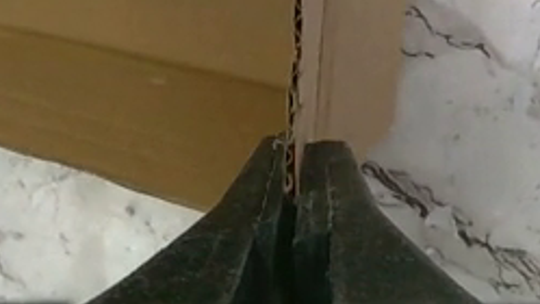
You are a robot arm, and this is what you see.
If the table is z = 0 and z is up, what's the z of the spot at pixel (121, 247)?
approx. 0.0 centimetres

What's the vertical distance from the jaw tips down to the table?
approx. 11.2 centimetres

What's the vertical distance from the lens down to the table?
approx. 25.7 centimetres

